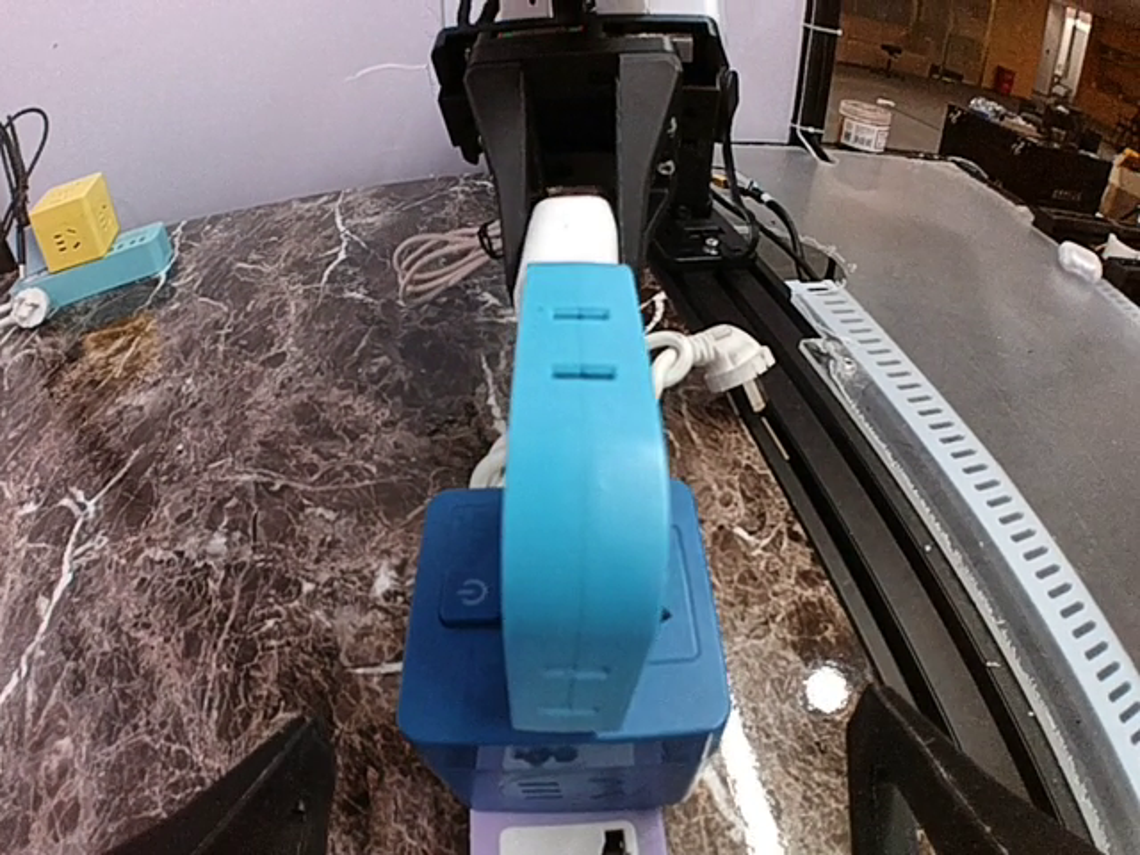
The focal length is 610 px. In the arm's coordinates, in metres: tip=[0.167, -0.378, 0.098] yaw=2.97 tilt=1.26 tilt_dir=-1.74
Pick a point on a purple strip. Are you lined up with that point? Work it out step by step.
Purple strip: pixel (561, 834)
Spot straight below the gripper: (570, 754)
Offset right in the picture ≈ -0.002 m
Offset up in the picture ≈ -0.002 m
Picture right, in the arm's axes = (cos(yaw), sin(yaw)) = (cos(2.97), sin(2.97)) = (-0.985, 0.171)
Picture up, in the arm's axes = (-sin(yaw), cos(yaw)) = (-0.171, -0.985)
Move = offset right * picture right + offset up * picture up = -0.002 * (-0.985, 0.171) + (-0.002) * (-0.171, -0.985) = (0.002, 0.002) m
Goal = tip + move = (0.167, -0.378) + (0.002, 0.002) = (0.169, -0.376) m
Distance to move = sqrt(0.002^2 + 0.002^2) = 0.003 m
Lined up (within 0.02 m)? 0.003 < 0.02, so yes
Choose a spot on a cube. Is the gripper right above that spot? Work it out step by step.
Cube: pixel (561, 624)
Spot straight below the gripper: (570, 754)
Offset right in the picture ≈ -0.001 m
Offset up in the picture ≈ 0.000 m
Picture right, in the arm's axes = (cos(yaw), sin(yaw)) = (cos(2.97), sin(2.97)) = (-0.985, 0.171)
Picture up, in the arm's axes = (-sin(yaw), cos(yaw)) = (-0.171, -0.985)
Move = offset right * picture right + offset up * picture up = -0.001 * (-0.985, 0.171) + 0.000 * (-0.171, -0.985) = (0.001, 0.000) m
Goal = tip + move = (0.167, -0.378) + (0.001, 0.000) = (0.168, -0.378) m
Distance to move = sqrt(0.001^2 + 0.000^2) = 0.001 m
Lined up (within 0.02 m)? 0.001 < 0.02, so yes
